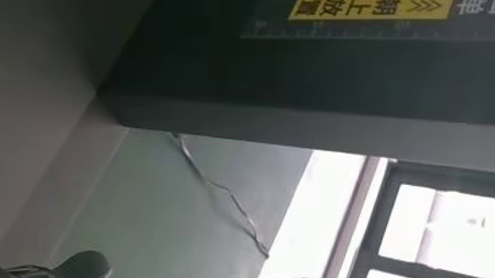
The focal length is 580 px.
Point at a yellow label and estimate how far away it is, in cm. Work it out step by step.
Location: (424, 6)
Endpoints: (294, 7), (451, 5)
Apparent size = sqrt((451 - 294)^2 + (7 - 5)^2) = 157 px
Actual size ≈ 8.4 cm
Distance = focal length * actual size / apparent size = 580 * 8.4 / 157 = 31.0 cm
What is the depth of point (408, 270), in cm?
238.0
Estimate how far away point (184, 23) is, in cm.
37.8
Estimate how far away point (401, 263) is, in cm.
239.4
